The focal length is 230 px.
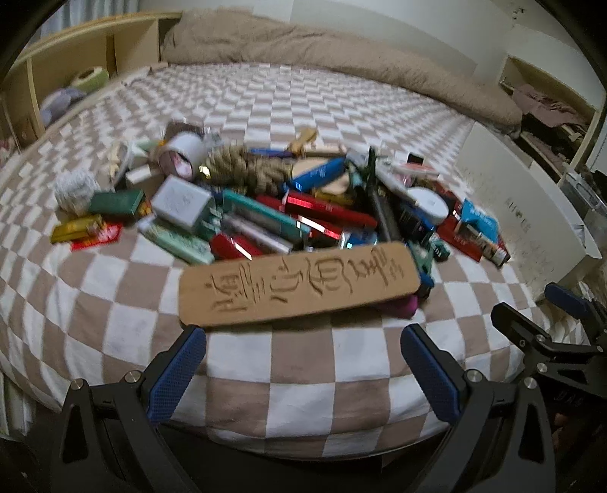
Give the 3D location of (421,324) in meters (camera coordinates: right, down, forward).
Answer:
(0.094, 0.051, 0.160)

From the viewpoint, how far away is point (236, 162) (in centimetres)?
18.8

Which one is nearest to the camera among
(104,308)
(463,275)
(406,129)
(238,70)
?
(104,308)

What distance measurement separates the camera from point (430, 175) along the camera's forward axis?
0.243m

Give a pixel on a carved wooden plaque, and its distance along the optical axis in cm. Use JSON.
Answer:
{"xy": [299, 283], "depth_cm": 14.8}

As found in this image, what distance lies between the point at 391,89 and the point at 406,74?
0.144 metres

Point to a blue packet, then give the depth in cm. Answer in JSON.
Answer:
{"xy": [480, 220], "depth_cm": 23.3}

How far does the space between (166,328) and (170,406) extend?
72 mm

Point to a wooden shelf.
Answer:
(68, 76)

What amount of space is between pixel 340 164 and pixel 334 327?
177 millimetres

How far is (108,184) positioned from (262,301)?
0.773ft

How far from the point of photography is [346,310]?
0.160 meters

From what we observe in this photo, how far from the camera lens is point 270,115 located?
1.192ft

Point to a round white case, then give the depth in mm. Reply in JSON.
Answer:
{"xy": [428, 200], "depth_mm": 233}

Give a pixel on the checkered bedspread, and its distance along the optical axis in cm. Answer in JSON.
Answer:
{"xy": [125, 280], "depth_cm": 13.6}

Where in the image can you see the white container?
[523, 204]

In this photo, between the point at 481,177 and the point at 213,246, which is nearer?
the point at 213,246

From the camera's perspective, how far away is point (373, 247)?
0.535ft

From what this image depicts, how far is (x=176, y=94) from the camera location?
400 mm

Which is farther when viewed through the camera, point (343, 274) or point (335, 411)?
point (343, 274)

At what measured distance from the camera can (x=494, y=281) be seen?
200 mm

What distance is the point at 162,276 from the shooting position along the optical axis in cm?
14.7

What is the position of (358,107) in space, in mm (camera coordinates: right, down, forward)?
(138, -367, 461)
